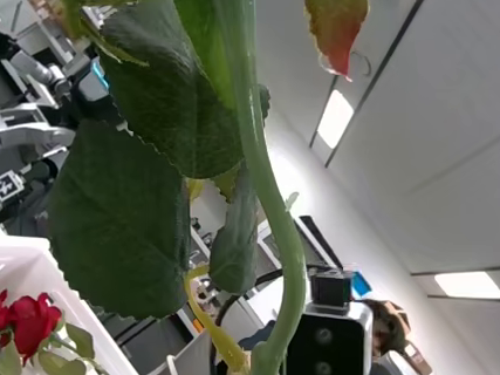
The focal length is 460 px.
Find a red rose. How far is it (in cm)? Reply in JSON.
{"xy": [31, 321], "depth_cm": 58.3}
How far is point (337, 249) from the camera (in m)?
5.99
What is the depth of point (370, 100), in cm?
418.9
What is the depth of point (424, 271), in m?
5.65
